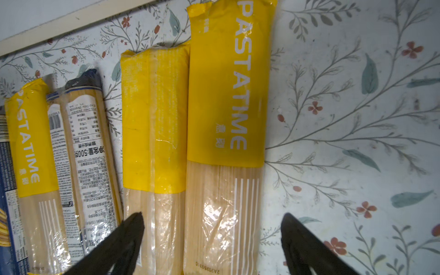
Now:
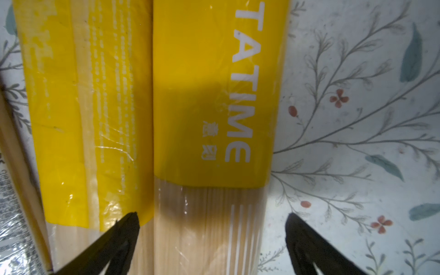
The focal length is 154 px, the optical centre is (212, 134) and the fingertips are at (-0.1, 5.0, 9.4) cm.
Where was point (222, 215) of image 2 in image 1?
[229, 184]
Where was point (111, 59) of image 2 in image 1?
[167, 91]
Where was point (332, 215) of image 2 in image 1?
[320, 199]
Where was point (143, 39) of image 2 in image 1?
[184, 79]
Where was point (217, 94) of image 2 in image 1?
[224, 107]
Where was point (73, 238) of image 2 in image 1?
[138, 198]
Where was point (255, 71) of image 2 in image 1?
[247, 93]
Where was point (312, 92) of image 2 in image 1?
[294, 104]
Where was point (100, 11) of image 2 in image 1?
[162, 67]
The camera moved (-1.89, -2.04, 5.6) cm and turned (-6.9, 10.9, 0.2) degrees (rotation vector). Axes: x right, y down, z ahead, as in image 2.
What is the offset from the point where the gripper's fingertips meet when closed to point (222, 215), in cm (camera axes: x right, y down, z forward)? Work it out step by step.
In image 1: (229, 184)
Lens distortion: small
With the camera's turn undone = (229, 184) rotated by (6.9, -10.9, -0.2) degrees = (200, 164)
Shift in y = 164 - 215 = -51 px
Pixels from centre = 164 - 134 = 30 px
Depth = (focal length · move down - pixels from centre · move ahead) / shift = (154 · (-2.04) - 30 · 5.6) / (-51) = (-314.16 - 168) / (-51) = -482.16 / (-51) = 9.5 cm
Right of the camera ≈ 0.7 cm
Down from the camera ≈ 4.7 cm
Offset = (right, down, depth) - fingertips = (0.7, 4.7, 9.5) - (-0.1, 5.0, 9.4) = (0.8, -0.3, 0.1) cm
Between the fingers? yes
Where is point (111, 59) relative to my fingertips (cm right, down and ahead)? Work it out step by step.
In image 1: (167, 91)
Lens distortion: small
With the camera's turn undone = (167, 91) rotated by (6.9, -10.9, -0.2) degrees = (130, 66)
Shift in x = 130 - 111 = 19 px
Pixels from centre = 130 - 212 = -82 px
Depth = (focal length · move right - pixels from centre · move ahead) / shift = (154 · (-1.89) - (-82) · 5.6) / 19 = (-291.06 - (-459.2)) / 19 = 168.14 / 19 = 8.8 cm
Right of the camera ≈ -5.8 cm
Down from the camera ≈ -4.0 cm
Offset = (right, down, depth) - fingertips = (-5.8, -4.0, 8.8) - (-0.1, 5.0, 9.4) = (-5.7, -9.0, -0.6) cm
Between the fingers? no
